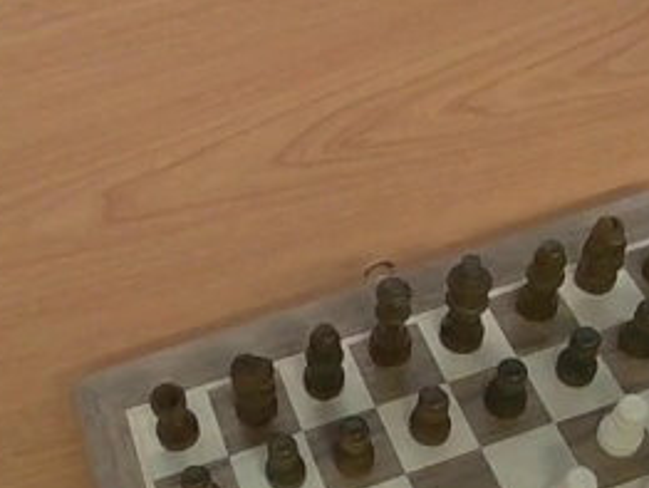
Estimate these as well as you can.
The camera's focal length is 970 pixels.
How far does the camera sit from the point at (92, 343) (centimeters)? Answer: About 43.4 cm.
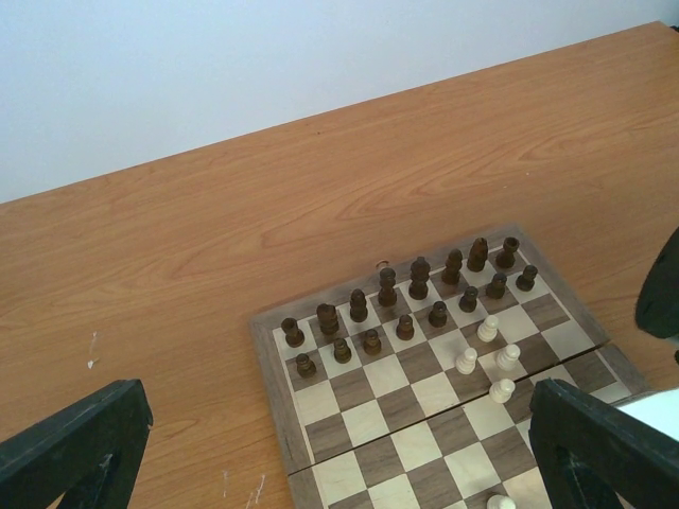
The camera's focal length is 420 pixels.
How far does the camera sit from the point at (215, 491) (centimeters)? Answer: About 33.1 cm.
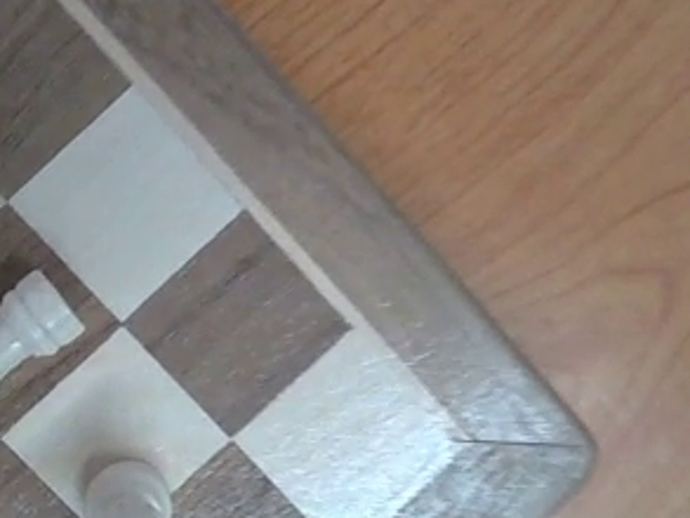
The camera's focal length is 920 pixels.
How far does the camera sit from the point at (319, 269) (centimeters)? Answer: About 17.2 cm.
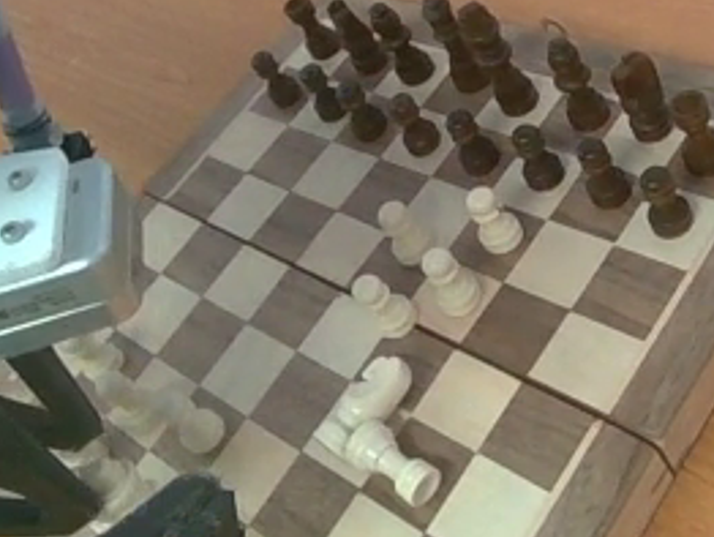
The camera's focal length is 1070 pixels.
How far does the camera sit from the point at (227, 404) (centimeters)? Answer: About 41.8 cm.
